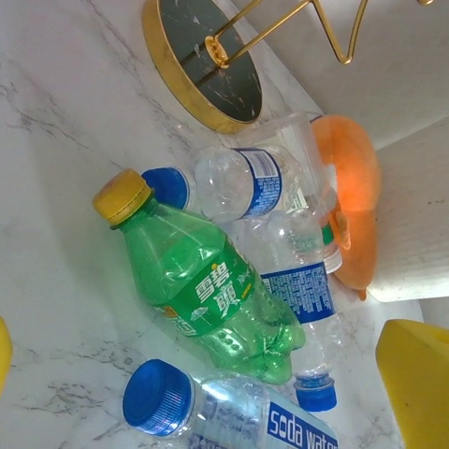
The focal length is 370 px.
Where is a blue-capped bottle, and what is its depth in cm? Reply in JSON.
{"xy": [219, 411], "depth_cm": 18.8}
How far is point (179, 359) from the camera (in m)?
0.23
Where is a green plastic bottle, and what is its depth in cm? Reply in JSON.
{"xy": [192, 275], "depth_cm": 19.3}
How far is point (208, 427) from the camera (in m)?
0.18
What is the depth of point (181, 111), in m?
0.32
